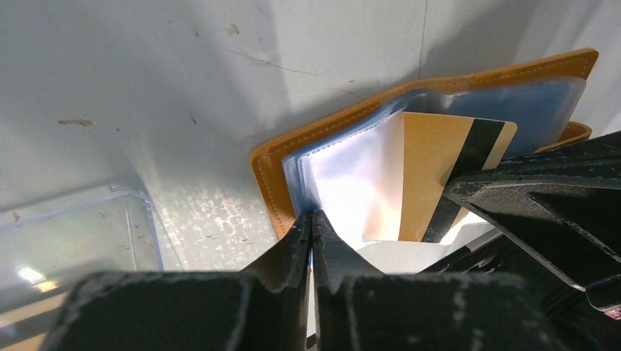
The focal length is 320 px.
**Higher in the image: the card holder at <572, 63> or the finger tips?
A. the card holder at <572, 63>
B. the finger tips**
A.

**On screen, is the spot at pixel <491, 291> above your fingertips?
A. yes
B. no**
B.

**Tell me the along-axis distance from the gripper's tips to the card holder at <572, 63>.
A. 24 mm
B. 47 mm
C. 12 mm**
B.

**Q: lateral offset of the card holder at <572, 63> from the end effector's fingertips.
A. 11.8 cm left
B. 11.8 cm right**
B.

